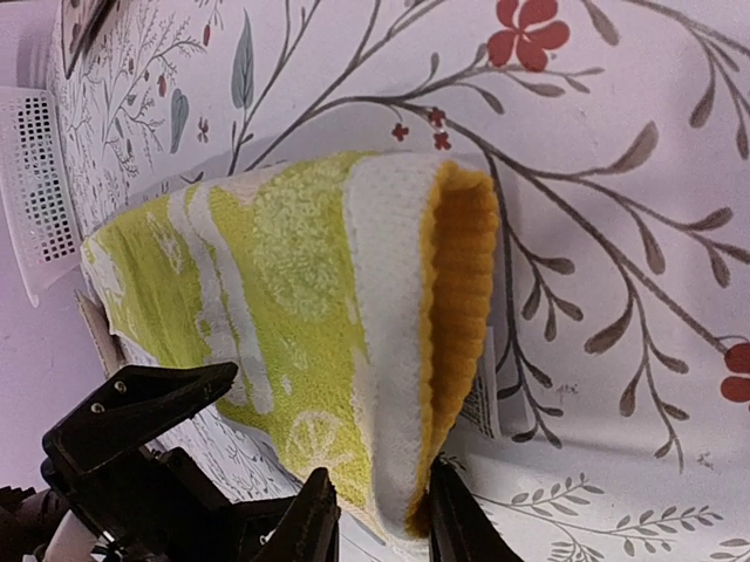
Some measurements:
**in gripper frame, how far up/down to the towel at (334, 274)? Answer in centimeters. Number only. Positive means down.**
-5.2

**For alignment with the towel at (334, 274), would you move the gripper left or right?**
left

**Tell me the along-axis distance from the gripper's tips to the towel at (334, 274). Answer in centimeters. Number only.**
1.5

